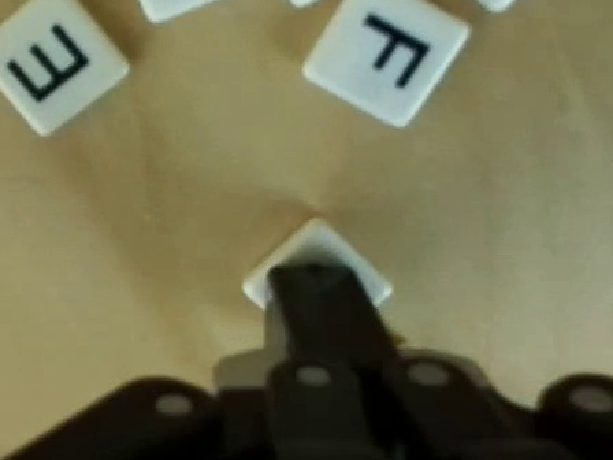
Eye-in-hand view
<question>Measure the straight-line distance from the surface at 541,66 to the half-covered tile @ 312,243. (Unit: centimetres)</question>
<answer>4.5</answer>
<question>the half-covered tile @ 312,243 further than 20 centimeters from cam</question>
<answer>No</answer>
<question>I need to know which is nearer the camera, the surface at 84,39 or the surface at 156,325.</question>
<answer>surface at 84,39</answer>
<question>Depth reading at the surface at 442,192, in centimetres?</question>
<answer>17.2</answer>
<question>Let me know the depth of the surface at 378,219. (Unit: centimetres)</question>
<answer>17.3</answer>
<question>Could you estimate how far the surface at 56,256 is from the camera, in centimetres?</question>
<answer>17.1</answer>
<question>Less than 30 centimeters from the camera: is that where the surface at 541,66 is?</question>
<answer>Yes</answer>
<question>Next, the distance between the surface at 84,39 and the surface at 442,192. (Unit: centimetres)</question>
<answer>6.4</answer>
